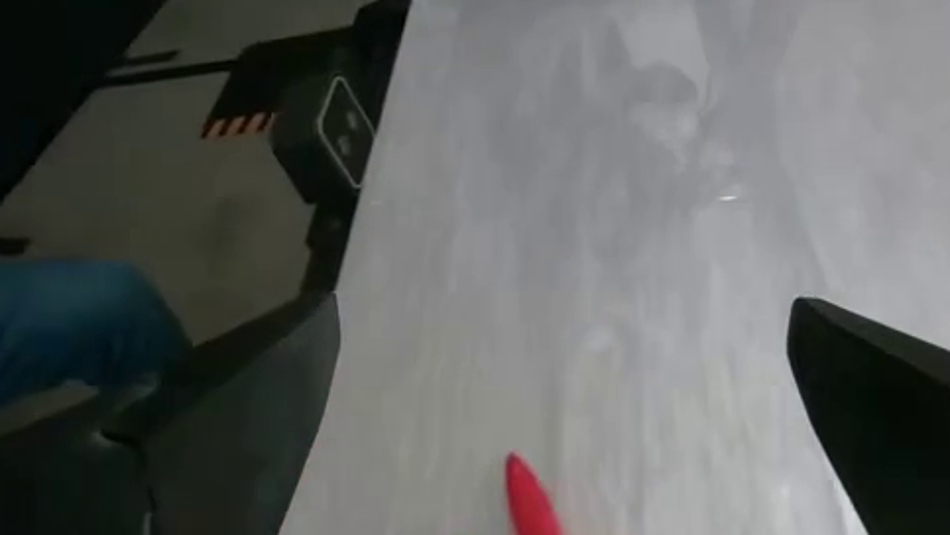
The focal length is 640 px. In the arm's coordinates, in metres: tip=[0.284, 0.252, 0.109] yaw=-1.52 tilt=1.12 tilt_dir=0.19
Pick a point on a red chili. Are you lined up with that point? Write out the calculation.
Red chili: at (537, 510)
Where the gripper would land if it went straight down: (647, 519)
Gap right in the picture ≈ -0.031 m
Gap up in the picture ≈ 0.002 m
Picture right, in the arm's axes = (cos(yaw), sin(yaw)) = (cos(-1.52), sin(-1.52)) = (0.051, -0.999)
Picture up, in the arm's axes = (-sin(yaw), cos(yaw)) = (0.999, 0.051)
Move = gap right × picture right + gap up × picture up = -0.031 × (0.051, -0.999) + 0.002 × (0.999, 0.051) = (0.000, 0.031) m
Goal = tip + move = (0.284, 0.252) + (0.000, 0.031) = (0.284, 0.283) m
Length of the move = √(0.000² + 0.031²) = 0.031 m
Lined up (within 0.02 m)? 0.031 ≥ 0.02, so no
